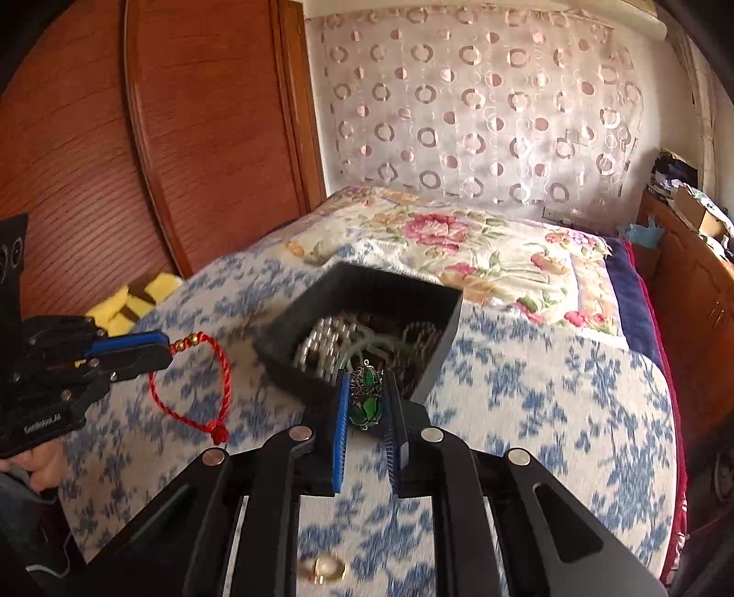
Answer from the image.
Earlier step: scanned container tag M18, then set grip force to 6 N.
Query: am i right that the flowered bed located at 551,413 is further from camera than the surface at 469,139
(yes/no)
Result: no
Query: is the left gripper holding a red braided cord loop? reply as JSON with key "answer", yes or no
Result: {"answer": "yes"}
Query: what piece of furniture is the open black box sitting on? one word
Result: Bed
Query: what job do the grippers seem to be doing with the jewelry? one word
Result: Tidying
Query: Can you tell how far the surface at 206,171 is from the camera? Give it in cm. Just the number.
Result: 80.5
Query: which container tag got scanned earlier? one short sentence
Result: The scanned container tag was M18.
